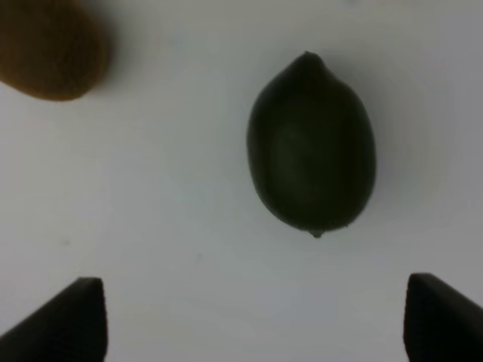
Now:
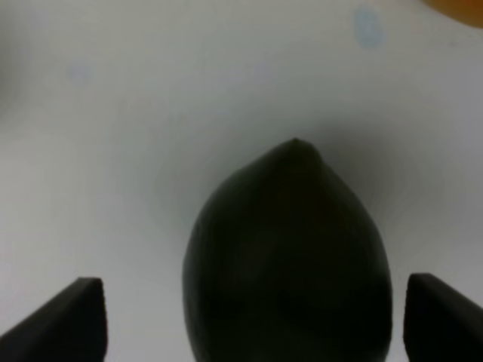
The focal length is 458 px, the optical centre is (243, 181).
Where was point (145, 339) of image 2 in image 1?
[213, 236]
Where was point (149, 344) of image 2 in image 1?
[216, 240]
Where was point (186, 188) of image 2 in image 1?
[236, 119]
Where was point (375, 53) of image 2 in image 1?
[358, 13]
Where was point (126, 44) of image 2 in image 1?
[194, 25]
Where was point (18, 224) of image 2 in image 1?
[127, 153]
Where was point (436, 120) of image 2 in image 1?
[407, 54]
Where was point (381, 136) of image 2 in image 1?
[369, 69]
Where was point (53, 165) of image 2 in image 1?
[150, 110]
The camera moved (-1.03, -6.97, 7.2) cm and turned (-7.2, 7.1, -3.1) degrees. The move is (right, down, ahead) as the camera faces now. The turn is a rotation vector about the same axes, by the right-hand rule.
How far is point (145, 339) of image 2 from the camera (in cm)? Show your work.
Match in image 1: (213, 236)
Lens distortion: small
Without the rotation = (213, 236) rotated by (7.2, -7.1, 3.1) degrees = (154, 175)
Parallax in y = 175 − 339 = -164 px
Pixels from centre = 175 − 181 = -6 px
Depth = (focal length × move down − pixels from centre × move ahead) / parallax = (458 × (-6.97) − (-6) × 7.2) / (-164) = (-3192.26 − (-43.2)) / (-164) = -3149.06 / (-164) = 19.2 cm
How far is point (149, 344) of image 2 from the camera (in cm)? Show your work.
Match in image 1: (216, 240)
Lens distortion: small
Without the rotation = (216, 240) rotated by (7.2, -7.1, 3.1) degrees = (157, 179)
Parallax in y = 179 − 344 = -165 px
Pixels from centre = 179 − 181 = -2 px
Depth = (focal length × move down − pixels from centre × move ahead) / parallax = (458 × (-6.97) − (-2) × 7.2) / (-165) = (-3192.26 − (-14.4)) / (-165) = -3177.86 / (-165) = 19.3 cm
